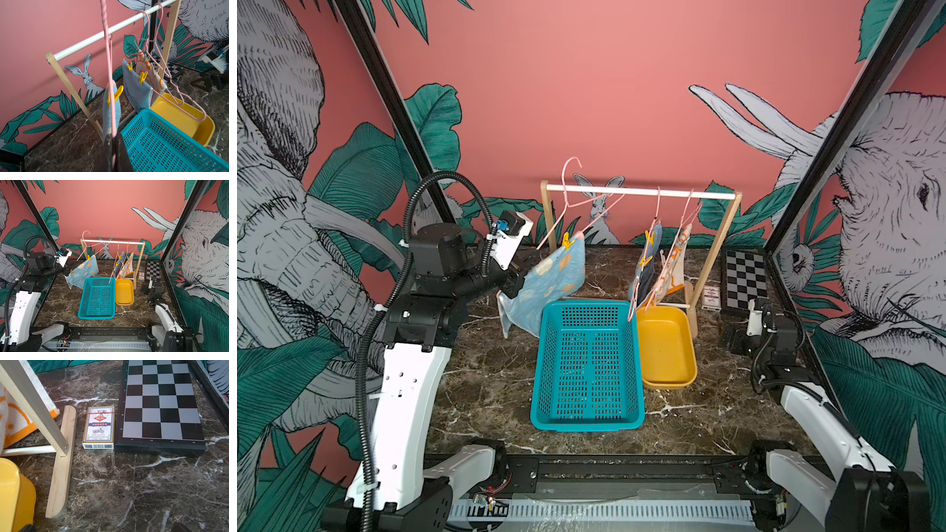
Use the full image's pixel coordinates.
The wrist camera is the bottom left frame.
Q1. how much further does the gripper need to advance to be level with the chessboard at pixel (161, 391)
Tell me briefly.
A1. 23.1 cm or so.

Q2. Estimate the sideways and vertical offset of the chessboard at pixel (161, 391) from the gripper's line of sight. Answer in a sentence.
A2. I'd say 11.7 cm to the right and 7.0 cm up.

